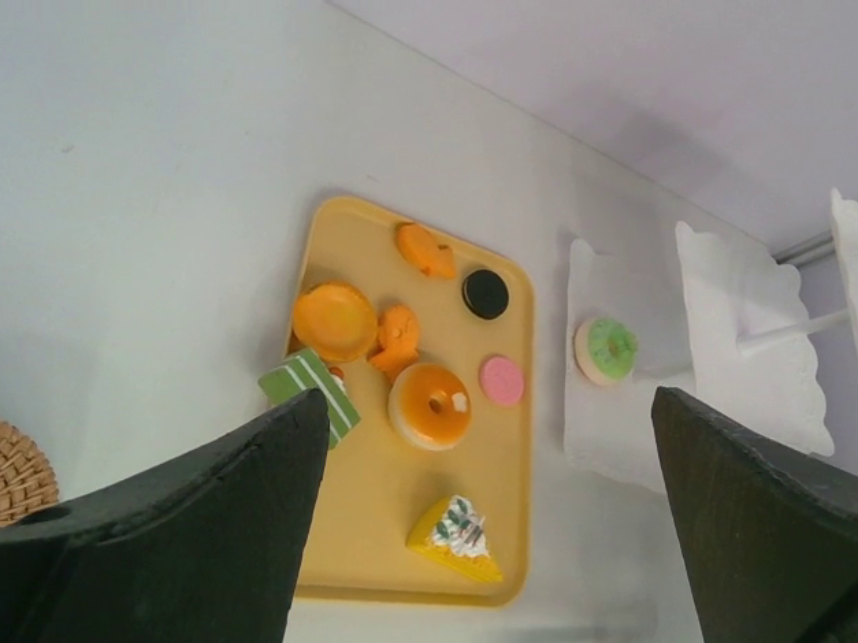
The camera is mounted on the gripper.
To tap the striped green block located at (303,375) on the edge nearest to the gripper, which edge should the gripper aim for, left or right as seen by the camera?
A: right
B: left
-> A
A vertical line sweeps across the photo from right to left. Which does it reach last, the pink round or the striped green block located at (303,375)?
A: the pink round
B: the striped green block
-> B
